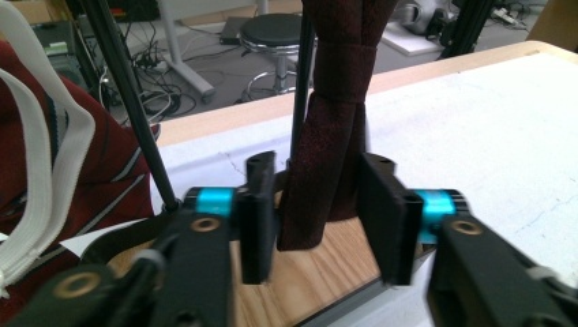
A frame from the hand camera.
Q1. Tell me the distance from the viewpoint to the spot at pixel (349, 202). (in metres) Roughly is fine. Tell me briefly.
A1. The spot at pixel (349, 202) sits 0.12 m from the camera.

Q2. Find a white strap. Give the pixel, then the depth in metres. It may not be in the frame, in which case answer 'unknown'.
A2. (41, 149), 0.10 m

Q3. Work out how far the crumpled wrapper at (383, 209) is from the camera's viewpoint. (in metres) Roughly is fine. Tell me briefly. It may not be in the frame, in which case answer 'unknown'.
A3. unknown

